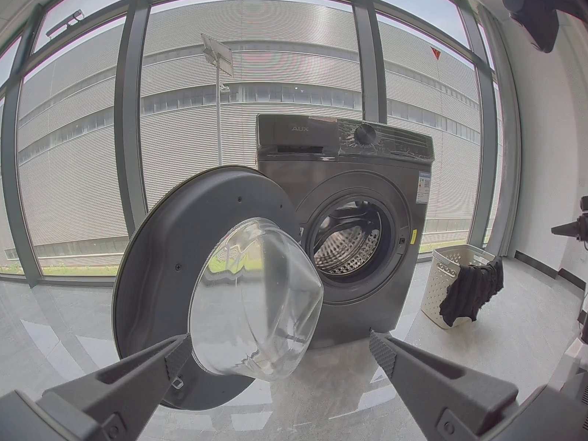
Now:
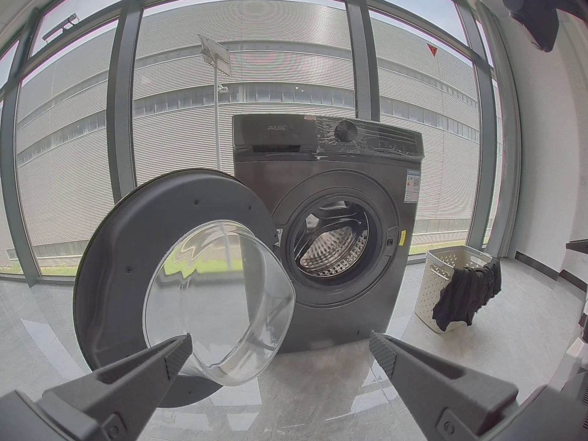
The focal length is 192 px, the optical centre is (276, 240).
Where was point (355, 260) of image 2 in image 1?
[367, 258]
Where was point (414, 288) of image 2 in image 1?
[419, 286]
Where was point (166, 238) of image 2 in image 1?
[213, 235]
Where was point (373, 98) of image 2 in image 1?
[381, 101]
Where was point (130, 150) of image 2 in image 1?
[138, 149]
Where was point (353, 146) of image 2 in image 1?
[372, 148]
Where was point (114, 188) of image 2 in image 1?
[121, 187]
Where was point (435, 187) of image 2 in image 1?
[438, 188]
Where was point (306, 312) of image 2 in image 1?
[322, 309]
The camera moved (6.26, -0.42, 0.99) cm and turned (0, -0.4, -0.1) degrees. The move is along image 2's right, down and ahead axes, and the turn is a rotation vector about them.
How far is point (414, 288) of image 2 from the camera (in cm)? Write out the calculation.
Same point in image 1: (419, 286)
Lens distortion: too large to triangulate
Estimated depth ≈ 106.3 cm
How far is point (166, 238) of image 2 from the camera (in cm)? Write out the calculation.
Same point in image 1: (213, 235)
Lens distortion: too large to triangulate
Estimated depth ≈ 22.7 cm
